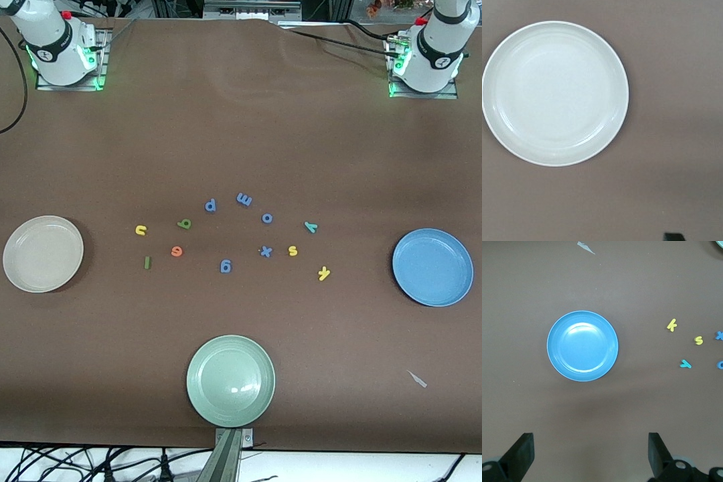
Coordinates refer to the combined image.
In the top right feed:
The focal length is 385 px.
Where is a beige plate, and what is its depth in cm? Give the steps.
Position in the image: (555, 91)
Edge pixels: (555, 21), (555, 166)
Apparent size = 166 - 21 = 145 px
Real size: about 20.0 cm
Distance = focal length * real size / apparent size = 385 * 20.0 / 145 = 53.1 cm
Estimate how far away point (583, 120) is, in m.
0.543
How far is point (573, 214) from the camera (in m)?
0.574
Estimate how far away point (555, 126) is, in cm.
54.4
